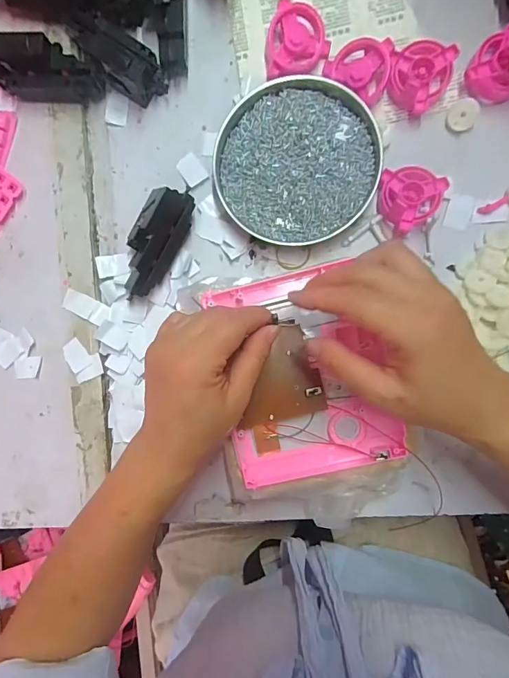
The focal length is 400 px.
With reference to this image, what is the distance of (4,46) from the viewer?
0.363 meters

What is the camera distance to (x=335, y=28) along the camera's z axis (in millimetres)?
391

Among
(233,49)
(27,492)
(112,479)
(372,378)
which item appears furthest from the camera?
(233,49)

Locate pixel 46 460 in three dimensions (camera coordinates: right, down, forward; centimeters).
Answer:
(-20.1, 11.8, 36.2)

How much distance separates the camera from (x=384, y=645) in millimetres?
237

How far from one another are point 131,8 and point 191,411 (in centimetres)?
36.3

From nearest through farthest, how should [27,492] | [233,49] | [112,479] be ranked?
[112,479] < [27,492] < [233,49]

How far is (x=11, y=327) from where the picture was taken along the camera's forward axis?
37.1 cm

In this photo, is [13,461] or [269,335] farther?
[13,461]

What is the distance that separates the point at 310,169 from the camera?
368mm

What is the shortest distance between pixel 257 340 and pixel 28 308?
0.786ft

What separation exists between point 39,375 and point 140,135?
0.244 metres

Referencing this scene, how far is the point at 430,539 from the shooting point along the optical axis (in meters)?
0.414

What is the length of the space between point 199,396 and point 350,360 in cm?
9.7

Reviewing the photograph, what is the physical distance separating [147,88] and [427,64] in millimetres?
235

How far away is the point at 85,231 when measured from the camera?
0.378 meters

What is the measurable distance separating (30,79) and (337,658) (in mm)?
523

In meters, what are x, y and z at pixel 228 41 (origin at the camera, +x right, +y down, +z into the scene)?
(-0.026, -0.266, 0.396)

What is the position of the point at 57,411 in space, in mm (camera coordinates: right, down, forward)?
(-188, 70, 364)

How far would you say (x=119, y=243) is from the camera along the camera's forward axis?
1.261 feet

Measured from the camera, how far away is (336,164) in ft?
1.192

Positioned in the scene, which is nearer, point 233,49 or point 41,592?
point 41,592

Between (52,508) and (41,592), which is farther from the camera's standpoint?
(52,508)
